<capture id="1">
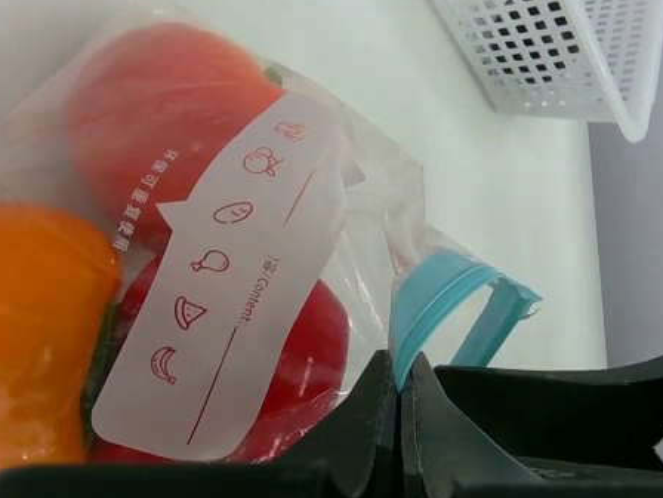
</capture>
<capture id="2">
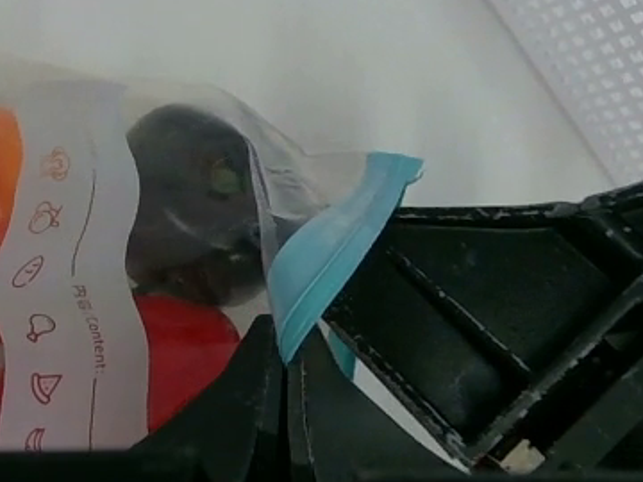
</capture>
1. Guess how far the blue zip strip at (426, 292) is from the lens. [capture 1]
13.3 cm.
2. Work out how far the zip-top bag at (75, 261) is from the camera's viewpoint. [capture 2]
The depth is 17.9 cm.
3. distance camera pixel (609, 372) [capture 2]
The camera is 16.9 cm from pixel (609, 372).
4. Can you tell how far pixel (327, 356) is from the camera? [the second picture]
Pixel (327, 356) sits about 11.6 cm away.
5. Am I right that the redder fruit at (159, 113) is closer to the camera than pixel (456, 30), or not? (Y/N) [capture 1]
Y
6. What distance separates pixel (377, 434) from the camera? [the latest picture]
8.4 cm or so.
